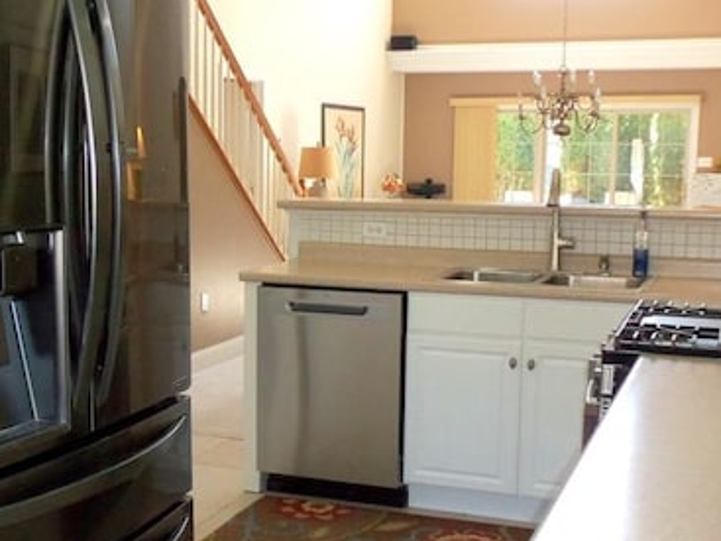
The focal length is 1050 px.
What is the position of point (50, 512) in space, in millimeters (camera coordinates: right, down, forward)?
(-524, 408, 1742)

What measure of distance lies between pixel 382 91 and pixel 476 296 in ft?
27.2

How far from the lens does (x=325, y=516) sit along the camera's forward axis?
387 centimetres

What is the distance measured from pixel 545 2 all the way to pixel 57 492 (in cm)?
1055

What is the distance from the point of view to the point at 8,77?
5.37 ft

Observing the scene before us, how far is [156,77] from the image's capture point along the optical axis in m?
2.05

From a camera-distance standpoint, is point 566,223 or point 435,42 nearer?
point 566,223

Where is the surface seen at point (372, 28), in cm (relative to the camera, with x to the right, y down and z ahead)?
(12, -259, 1141)

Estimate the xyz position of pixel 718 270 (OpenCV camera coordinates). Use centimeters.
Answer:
(136, 0, 407)

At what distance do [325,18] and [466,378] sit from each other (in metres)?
6.86

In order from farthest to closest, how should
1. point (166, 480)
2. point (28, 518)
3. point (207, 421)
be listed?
1. point (207, 421)
2. point (166, 480)
3. point (28, 518)

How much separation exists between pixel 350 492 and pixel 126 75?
2443 millimetres

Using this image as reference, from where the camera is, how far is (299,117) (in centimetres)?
960

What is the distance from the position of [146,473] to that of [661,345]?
1.28 metres

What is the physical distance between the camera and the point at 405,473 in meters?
3.91

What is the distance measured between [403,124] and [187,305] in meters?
10.2

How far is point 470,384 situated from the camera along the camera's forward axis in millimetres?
3775

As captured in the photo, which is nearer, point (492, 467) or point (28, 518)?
point (28, 518)

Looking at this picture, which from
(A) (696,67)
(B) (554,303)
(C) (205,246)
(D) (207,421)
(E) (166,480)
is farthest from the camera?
(A) (696,67)

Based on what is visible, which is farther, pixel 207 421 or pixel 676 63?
pixel 676 63

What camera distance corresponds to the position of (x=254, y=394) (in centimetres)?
405

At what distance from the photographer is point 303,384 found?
13.0ft

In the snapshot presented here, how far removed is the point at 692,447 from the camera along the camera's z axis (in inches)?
67.6
